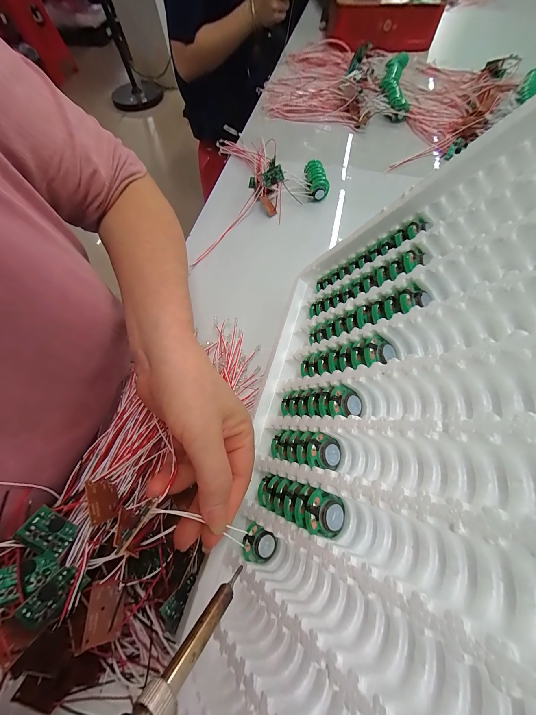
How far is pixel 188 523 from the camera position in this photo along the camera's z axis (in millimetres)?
163

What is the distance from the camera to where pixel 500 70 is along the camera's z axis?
46.0 cm

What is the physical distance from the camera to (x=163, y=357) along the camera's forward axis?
166 mm

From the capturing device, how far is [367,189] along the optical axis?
18.32 inches

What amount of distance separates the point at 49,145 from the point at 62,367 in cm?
15.2

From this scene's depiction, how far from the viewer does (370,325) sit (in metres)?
0.172

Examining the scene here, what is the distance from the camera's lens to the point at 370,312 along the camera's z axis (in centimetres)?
18.0

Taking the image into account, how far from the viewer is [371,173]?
41.5 cm

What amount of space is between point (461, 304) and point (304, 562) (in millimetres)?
173

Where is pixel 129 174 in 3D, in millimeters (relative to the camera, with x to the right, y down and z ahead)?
(-127, -167, 232)

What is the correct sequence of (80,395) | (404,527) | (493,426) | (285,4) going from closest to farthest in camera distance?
(493,426) < (404,527) < (80,395) < (285,4)

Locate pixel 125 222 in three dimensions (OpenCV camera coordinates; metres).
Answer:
(-0.126, -0.119, 0.224)

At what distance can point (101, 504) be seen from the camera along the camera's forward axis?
0.565ft

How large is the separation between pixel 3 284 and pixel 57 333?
37 mm

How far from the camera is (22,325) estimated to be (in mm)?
150

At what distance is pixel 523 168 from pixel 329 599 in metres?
0.247

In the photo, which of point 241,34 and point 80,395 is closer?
point 80,395

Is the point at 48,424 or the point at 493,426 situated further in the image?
the point at 48,424

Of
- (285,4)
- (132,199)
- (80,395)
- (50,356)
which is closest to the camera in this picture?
(50,356)

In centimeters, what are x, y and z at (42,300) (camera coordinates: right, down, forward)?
(-13.6, -3.4, 15.3)

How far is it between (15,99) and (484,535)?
31.9 centimetres

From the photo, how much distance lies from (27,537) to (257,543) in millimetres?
137

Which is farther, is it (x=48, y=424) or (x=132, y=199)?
(x=132, y=199)
